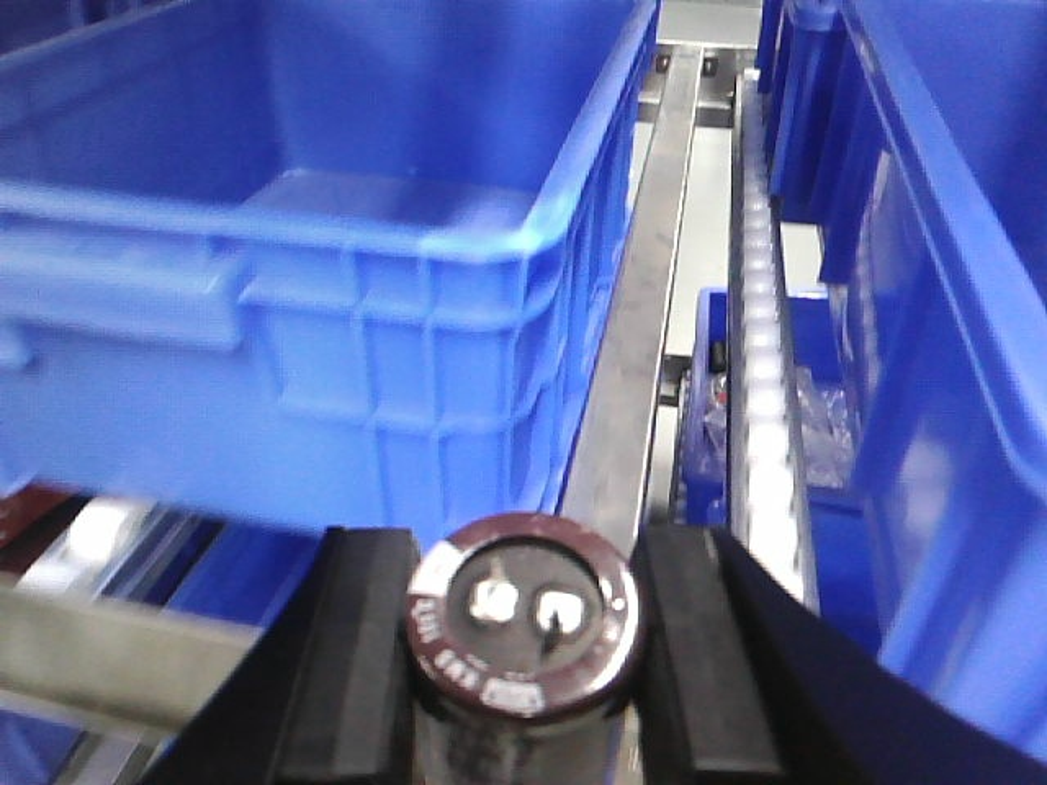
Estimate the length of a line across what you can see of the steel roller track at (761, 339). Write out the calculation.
True span: about 4.1 cm
Endpoints: (728, 343), (791, 337)
Span in pixels = sqrt((791 - 728)^2 + (343 - 337)^2) = 63 px
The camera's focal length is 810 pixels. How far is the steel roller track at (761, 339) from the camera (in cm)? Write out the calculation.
Depth = focal length * true span / span in pixels = 810 * 4.1 / 63 = 52.7 cm
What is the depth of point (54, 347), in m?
0.333
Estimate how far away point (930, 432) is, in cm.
31.3
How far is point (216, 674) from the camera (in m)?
0.355
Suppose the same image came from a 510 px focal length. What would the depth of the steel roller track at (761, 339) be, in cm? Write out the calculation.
Depth = focal length * true span / span in pixels = 510 * 4.1 / 63 = 33.2 cm
